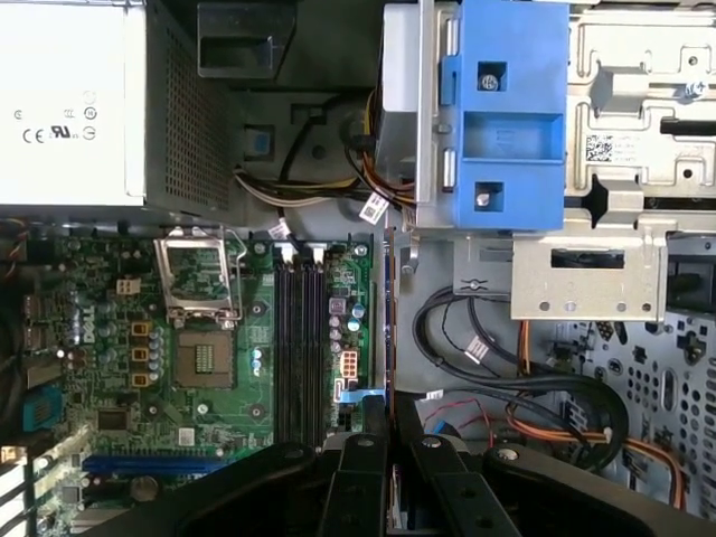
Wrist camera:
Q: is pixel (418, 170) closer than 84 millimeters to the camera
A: Nope.
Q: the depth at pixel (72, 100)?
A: ~169 millimeters.
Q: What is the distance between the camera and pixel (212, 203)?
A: ~252 millimeters.
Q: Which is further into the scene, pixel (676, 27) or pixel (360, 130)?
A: Pixel (360, 130).
